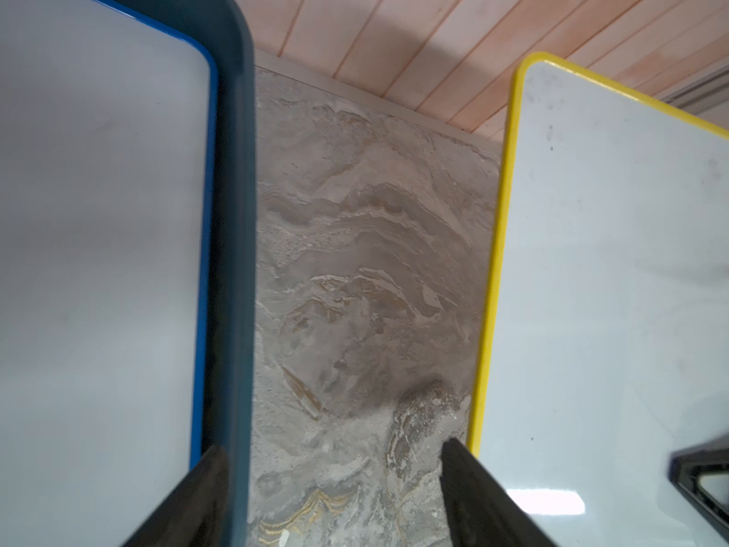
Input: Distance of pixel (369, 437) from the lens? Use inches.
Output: The depth is 10.6 inches.
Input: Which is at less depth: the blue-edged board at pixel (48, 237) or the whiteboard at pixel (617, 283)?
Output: The blue-edged board is closest.
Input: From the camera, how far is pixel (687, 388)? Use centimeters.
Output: Pixel (687, 388) sits about 20.3 centimeters away.
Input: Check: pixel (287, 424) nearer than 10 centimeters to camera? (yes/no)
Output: No.
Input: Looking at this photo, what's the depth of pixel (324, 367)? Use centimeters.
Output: It's about 25.7 centimeters away.
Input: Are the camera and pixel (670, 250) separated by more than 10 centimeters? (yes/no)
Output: Yes.
